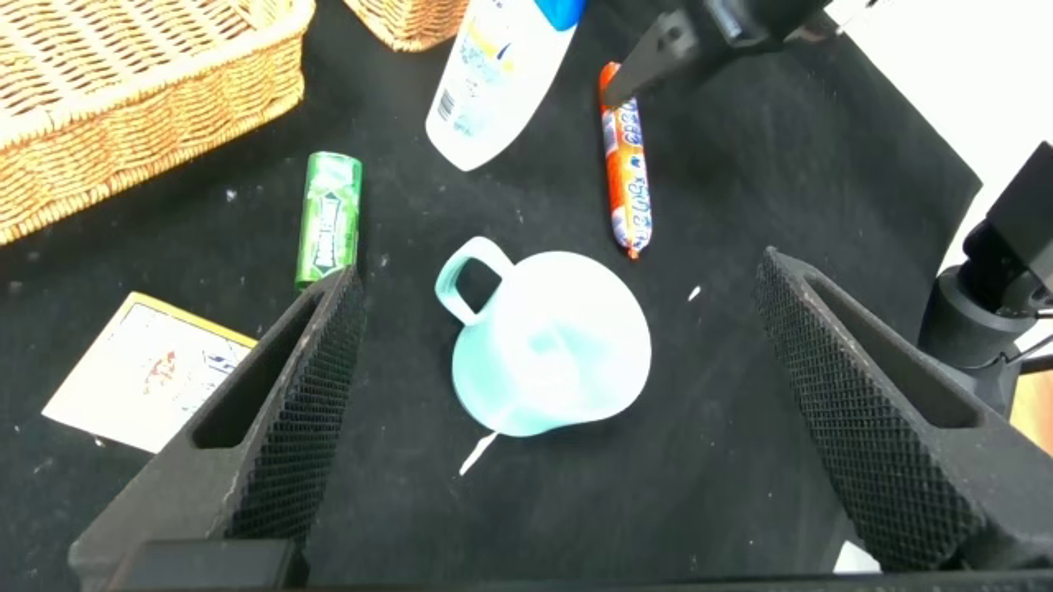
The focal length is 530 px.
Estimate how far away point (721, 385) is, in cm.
37.5
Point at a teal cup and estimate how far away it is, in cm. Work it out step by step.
Pixel: (553, 342)
Opposite edges: (532, 257), (563, 425)
Apparent size = √((563 - 532)² + (425 - 257)²) = 171 px
Physical size ≈ 7.5 cm
Distance from the camera = focal length × physical size / apparent size = 530 × 7.5 / 171 = 23.2 cm
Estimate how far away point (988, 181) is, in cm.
65.8
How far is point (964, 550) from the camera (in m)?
0.069
